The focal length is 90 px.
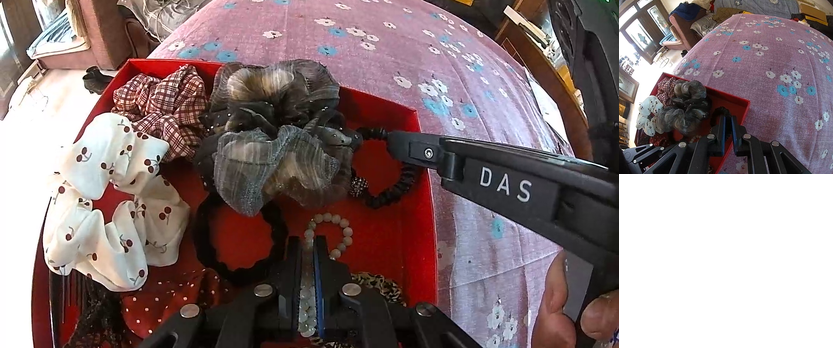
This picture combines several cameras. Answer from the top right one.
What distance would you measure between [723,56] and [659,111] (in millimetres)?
206

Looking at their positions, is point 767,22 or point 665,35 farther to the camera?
point 665,35

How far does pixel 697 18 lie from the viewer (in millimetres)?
1259

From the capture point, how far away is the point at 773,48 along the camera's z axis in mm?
212

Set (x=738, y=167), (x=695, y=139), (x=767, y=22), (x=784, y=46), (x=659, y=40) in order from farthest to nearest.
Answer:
(x=659, y=40) → (x=767, y=22) → (x=784, y=46) → (x=695, y=139) → (x=738, y=167)

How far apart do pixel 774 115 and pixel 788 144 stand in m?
0.058

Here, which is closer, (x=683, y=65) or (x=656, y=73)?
(x=683, y=65)

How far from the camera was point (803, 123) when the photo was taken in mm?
110

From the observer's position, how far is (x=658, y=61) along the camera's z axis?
183.7 centimetres

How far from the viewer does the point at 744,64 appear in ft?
0.676

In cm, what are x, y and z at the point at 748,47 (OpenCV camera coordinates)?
(6.1, -10.8, 23.2)

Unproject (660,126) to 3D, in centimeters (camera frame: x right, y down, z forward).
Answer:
(-11.4, 6.5, 11.8)

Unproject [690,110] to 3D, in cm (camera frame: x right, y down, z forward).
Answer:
(-5.5, 3.5, 12.9)

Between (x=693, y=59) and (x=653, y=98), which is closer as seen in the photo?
(x=653, y=98)

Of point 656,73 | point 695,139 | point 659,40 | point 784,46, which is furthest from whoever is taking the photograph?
point 659,40

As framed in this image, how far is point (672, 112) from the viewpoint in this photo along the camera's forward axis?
12.5 centimetres

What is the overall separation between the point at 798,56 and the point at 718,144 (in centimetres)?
26.8

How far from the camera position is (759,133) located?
0.418 feet

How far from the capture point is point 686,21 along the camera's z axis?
3.800 ft

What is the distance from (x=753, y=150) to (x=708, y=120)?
0.367 feet

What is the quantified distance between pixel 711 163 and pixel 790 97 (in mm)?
186

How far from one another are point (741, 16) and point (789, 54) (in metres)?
0.355

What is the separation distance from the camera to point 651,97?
0.481ft
